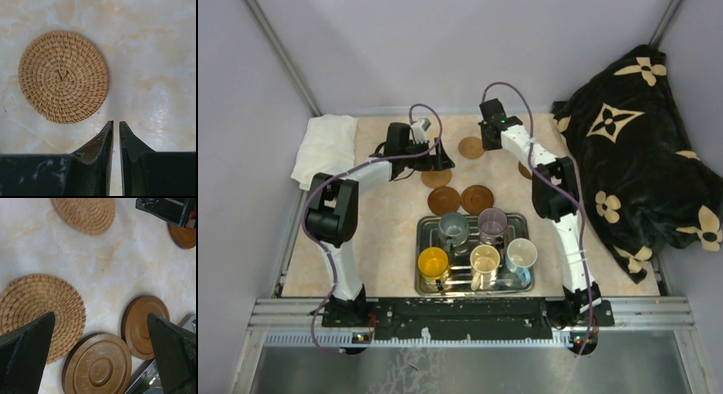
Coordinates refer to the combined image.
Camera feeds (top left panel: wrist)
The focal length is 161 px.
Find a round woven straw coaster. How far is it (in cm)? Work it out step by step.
Location: (63, 77)
Opposite edges: (39, 36), (88, 116)
Span in the image = sqrt((88 - 39)**2 + (116 - 36)**2) = 94 px
True span ~ 9.9 cm
Depth = focal length * true span / span in the image = 161 * 9.9 / 94 = 17.0 cm
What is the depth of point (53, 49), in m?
0.168
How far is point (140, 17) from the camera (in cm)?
16.2
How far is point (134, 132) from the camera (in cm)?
18.9
